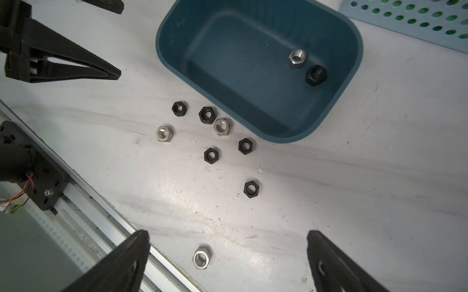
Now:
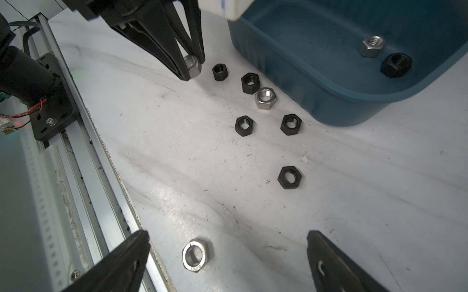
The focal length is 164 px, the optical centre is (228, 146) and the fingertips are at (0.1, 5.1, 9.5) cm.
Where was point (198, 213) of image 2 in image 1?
[195, 230]
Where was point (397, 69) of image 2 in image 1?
[316, 81]
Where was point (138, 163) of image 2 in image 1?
[139, 206]
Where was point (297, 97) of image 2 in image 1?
[245, 125]
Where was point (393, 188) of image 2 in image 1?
[318, 177]
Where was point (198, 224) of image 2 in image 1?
[198, 237]
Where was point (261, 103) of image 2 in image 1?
[219, 134]
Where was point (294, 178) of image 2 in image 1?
[255, 188]
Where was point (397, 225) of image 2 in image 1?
[322, 201]
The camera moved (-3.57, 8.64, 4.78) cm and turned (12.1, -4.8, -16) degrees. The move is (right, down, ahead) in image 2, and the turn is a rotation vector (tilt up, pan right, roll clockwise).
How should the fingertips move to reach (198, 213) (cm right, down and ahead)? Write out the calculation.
Same point in image 1: (195, 230)
Lens distortion: small, but non-square pixels can throw off triangulation
Estimated depth ≈ 18.0 cm
Right of the camera ≈ -3.3 cm
Down from the camera ≈ 6.9 cm
Offset = (right, down, depth) − fingertips = (-3.3, 6.9, 18.0) − (0.1, 5.1, 9.5) = (-3.4, 1.8, 8.5) cm
Would the fingertips close on that exact spot? no
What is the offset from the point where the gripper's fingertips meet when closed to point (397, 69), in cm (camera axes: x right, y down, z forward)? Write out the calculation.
Same point in image 1: (316, 81)
Lens distortion: small
Without the rotation = (316, 81) rotated by (-12.1, 4.8, 16) degrees = (340, 144)
Parallax in y = 144 − 69 = 75 px
Pixels from centre = 144 − 146 = -2 px
Depth = (focal length × move down − pixels from centre × move ahead) / parallax = (164 × 8.64 − (-2) × 4.78) / 75 = (1416.96 − (-9.56)) / 75 = 1426.52 / 75 = 19.0 cm
Right of the camera ≈ 19.7 cm
Down from the camera ≈ -8.3 cm
Offset = (right, down, depth) − fingertips = (19.7, -8.3, 19.0) − (0.1, 5.1, 9.5) = (19.6, -13.4, 9.5) cm
Would the fingertips close on that exact spot? no
